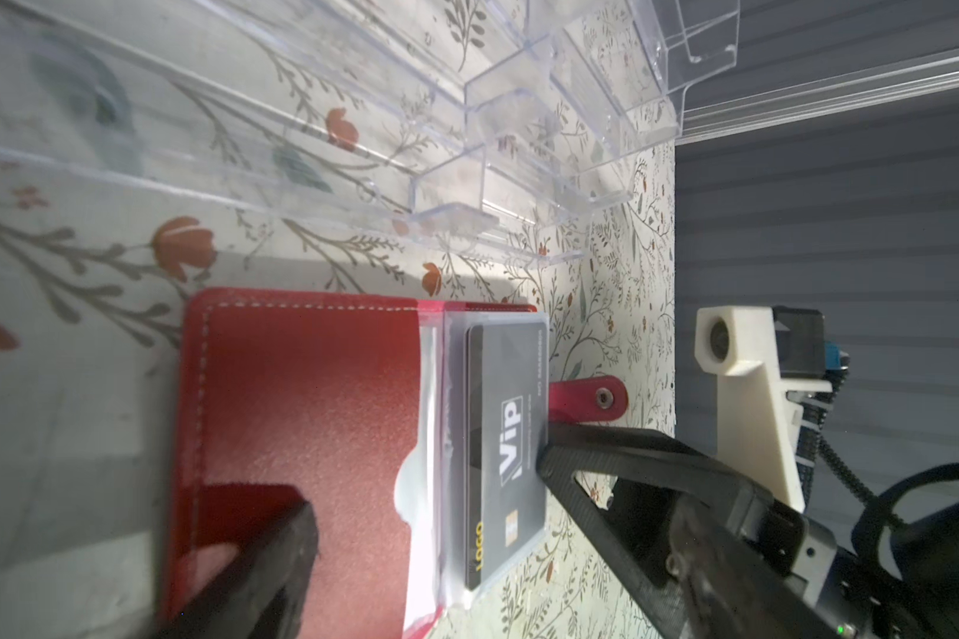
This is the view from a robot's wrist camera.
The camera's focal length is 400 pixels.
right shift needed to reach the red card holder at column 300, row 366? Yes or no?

No.

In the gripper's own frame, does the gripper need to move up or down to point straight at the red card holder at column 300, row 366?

Move up.

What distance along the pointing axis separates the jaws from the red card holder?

About 0.015 m along the axis.

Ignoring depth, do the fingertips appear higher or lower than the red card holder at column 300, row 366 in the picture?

In the picture, the fingertips appear lower than the red card holder at column 300, row 366.

